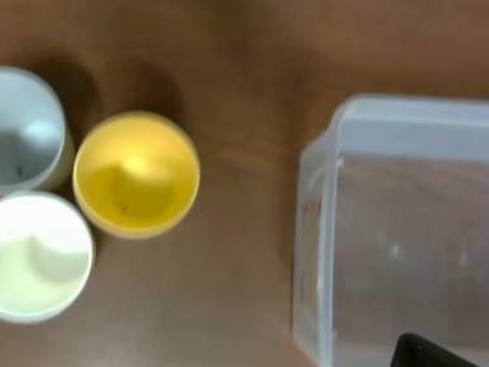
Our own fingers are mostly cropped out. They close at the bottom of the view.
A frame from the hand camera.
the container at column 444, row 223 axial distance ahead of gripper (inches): 9.8
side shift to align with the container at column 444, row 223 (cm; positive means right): 22.4
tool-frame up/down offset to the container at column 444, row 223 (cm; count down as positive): 9.3
